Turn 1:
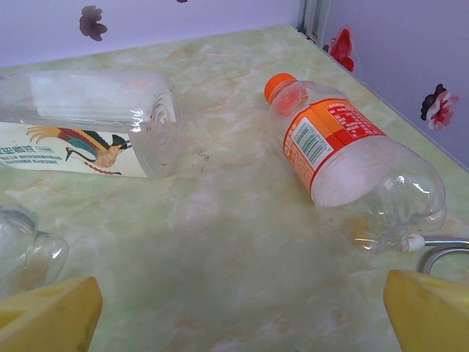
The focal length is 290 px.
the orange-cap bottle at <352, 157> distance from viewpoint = 6 inches.
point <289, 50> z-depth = 14 inches.
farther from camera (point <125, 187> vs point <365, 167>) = Point <125, 187>.
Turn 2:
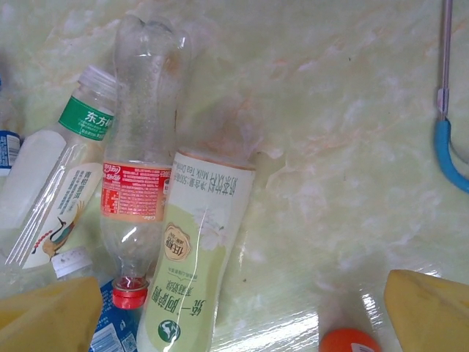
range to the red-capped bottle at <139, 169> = 9 inches.
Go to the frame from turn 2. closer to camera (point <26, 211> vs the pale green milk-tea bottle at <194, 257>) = The pale green milk-tea bottle at <194, 257>.
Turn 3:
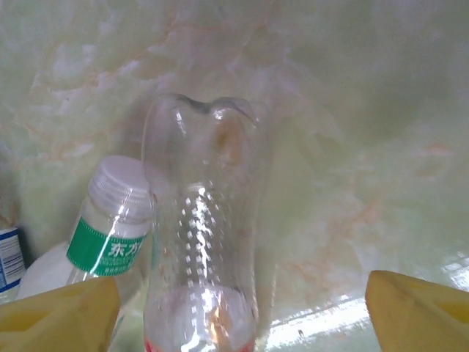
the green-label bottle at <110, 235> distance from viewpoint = 6 inches.
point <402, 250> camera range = 6 inches.
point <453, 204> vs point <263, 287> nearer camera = Point <453, 204>.
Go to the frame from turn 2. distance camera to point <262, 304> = 10 inches.
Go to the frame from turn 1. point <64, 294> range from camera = 3 inches.
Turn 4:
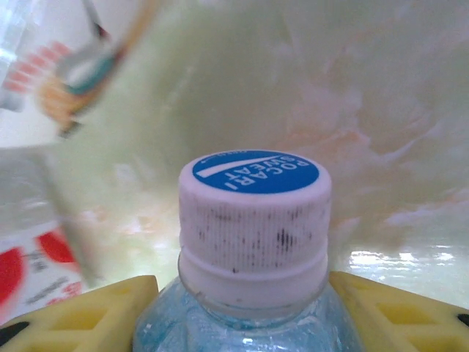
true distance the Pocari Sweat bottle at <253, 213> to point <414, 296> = 2 inches.
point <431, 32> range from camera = 3 inches.
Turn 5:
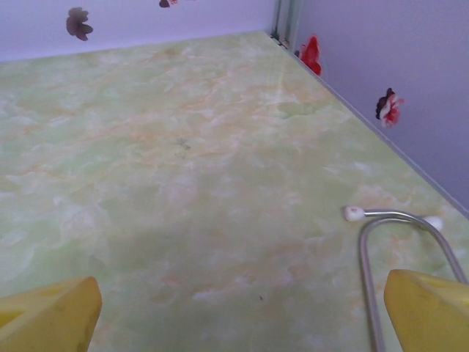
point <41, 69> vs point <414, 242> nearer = Point <414, 242>.
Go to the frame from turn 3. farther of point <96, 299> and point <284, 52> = Point <284, 52>.
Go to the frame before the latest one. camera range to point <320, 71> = 4 inches.
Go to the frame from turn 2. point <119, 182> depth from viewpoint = 9 inches.
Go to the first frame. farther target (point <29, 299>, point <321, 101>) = Point <321, 101>.
